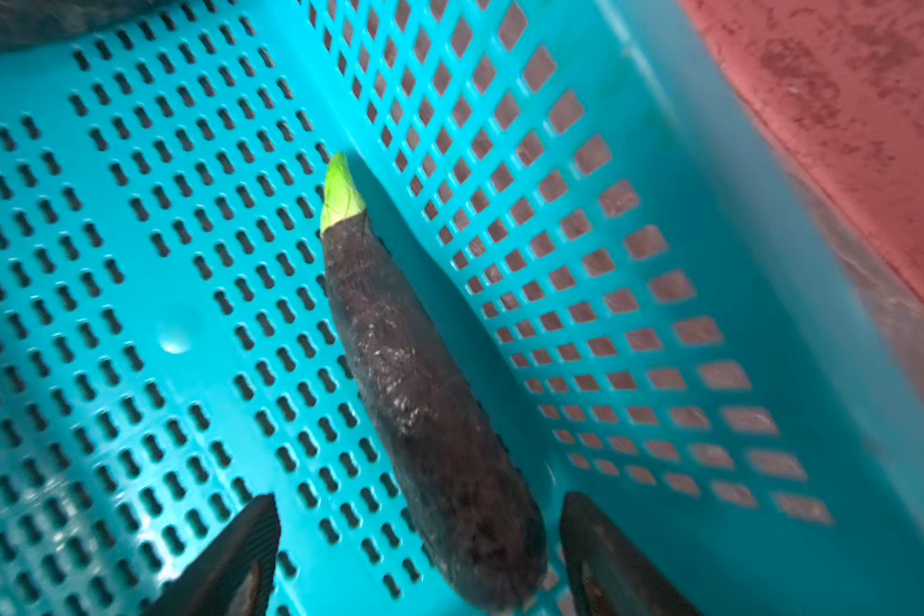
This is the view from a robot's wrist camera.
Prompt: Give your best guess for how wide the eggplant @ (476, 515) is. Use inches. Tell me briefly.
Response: The eggplant @ (476, 515) is roughly 1.3 inches across.

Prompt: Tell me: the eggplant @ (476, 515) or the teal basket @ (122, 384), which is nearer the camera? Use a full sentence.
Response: From the camera's viewpoint, the closer of the eggplant @ (476, 515) and the teal basket @ (122, 384) is the eggplant.

